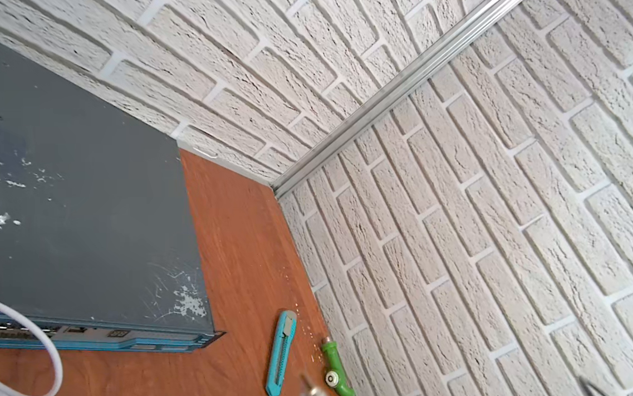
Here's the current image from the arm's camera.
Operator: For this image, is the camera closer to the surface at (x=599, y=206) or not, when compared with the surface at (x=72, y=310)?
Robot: Nope
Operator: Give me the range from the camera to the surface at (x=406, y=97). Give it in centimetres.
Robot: Looks like 79.8 cm.
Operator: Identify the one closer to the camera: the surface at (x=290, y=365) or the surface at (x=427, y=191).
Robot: The surface at (x=290, y=365) is nearer the lens.
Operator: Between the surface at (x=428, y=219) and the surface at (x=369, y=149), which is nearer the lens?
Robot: It's the surface at (x=428, y=219).
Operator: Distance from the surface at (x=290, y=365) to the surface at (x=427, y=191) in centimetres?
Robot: About 39.5 cm.
